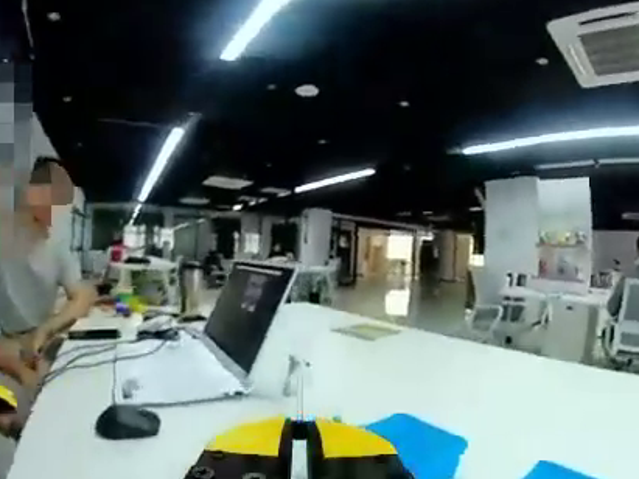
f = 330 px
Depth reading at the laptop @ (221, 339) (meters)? 0.70 metres.
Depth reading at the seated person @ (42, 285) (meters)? 0.88 metres.
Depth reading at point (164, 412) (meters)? 0.43 metres.
